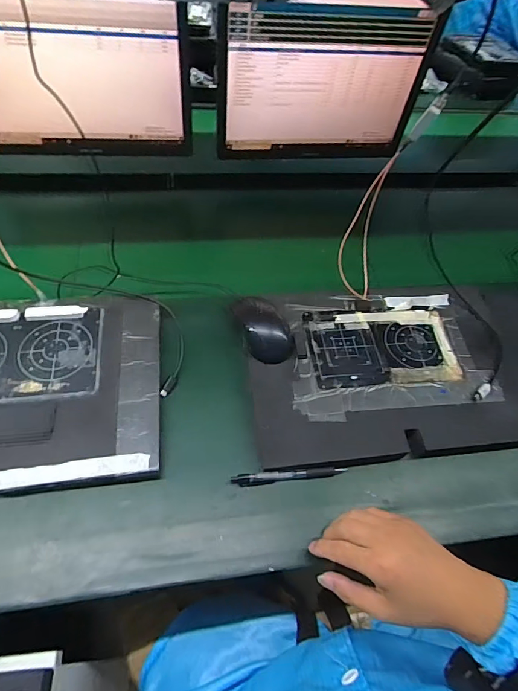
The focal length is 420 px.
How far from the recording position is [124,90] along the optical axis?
693 mm

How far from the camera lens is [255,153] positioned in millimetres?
813

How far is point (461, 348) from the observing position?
61.5cm

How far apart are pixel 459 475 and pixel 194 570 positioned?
0.337 metres

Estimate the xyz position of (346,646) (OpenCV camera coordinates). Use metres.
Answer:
(0.096, 0.330, 0.460)

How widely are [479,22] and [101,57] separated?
1.429 meters

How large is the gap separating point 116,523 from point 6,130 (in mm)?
660

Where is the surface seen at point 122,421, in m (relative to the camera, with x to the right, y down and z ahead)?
(-0.163, 0.091, 0.502)

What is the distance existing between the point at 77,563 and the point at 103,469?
3.81 inches

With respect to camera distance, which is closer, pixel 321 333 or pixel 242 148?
pixel 321 333

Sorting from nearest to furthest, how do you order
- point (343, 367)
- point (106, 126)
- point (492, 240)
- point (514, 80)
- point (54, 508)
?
1. point (54, 508)
2. point (343, 367)
3. point (106, 126)
4. point (492, 240)
5. point (514, 80)

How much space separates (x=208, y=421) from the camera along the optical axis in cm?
54.2

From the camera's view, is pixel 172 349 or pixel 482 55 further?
pixel 482 55

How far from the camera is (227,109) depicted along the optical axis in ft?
2.396

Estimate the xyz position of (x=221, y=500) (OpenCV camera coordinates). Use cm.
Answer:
(-4.3, 18.1, 49.2)

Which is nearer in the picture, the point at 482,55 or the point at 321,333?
the point at 321,333

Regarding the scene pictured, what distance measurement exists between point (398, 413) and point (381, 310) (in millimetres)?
168

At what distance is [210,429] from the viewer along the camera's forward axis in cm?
53.7

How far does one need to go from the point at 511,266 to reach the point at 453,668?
61.5 centimetres

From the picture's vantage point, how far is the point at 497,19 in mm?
1465

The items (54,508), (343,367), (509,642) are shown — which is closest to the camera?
(509,642)

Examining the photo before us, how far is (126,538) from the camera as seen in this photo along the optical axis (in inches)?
18.04

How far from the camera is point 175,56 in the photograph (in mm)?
661
